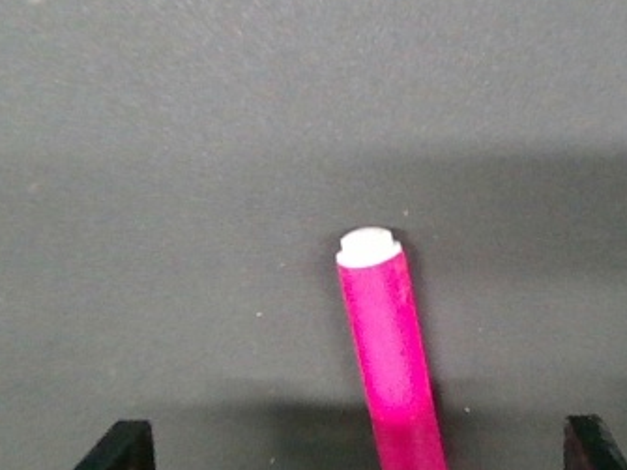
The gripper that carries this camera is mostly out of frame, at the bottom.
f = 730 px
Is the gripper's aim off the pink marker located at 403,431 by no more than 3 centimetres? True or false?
True

